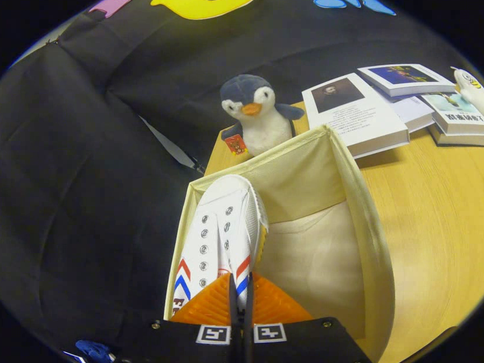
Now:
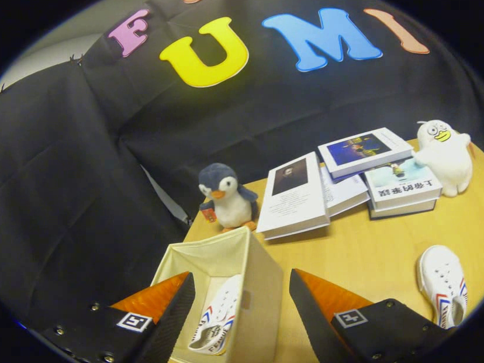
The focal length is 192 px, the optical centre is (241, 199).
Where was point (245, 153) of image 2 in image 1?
hidden
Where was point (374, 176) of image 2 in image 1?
[433, 100]
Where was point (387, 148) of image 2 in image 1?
[433, 79]
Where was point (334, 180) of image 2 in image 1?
[390, 100]
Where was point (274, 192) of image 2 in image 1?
[320, 110]
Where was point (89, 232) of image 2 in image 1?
[85, 200]
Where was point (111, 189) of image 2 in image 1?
[104, 145]
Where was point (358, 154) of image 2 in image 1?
[408, 78]
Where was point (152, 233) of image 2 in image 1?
[159, 186]
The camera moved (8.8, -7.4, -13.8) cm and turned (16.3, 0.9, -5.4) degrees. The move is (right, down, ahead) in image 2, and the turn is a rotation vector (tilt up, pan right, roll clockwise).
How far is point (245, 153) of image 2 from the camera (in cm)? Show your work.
In image 1: hidden, so can't triangulate
Depth by eye ≈ 80.9 cm
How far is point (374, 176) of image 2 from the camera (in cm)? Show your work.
In image 1: (433, 100)
Lens distortion: too large to triangulate
Depth by eye ≈ 37.1 cm
